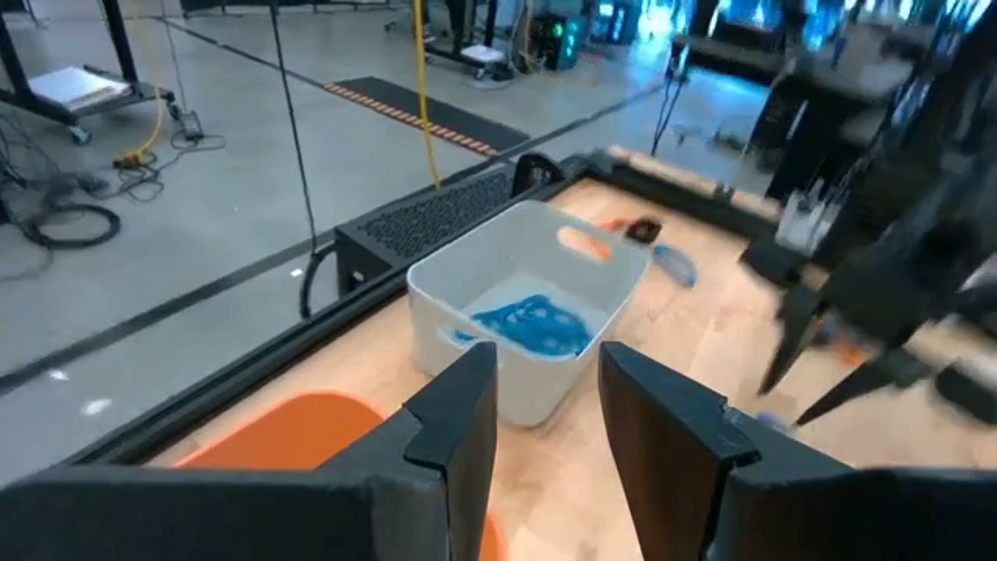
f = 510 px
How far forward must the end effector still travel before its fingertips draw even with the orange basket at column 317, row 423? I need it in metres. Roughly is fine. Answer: Still 0.14 metres.
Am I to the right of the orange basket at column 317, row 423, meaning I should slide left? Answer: yes
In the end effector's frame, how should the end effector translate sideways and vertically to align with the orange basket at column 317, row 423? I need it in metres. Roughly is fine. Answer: Go 0.11 metres to the left and 0.11 metres down.
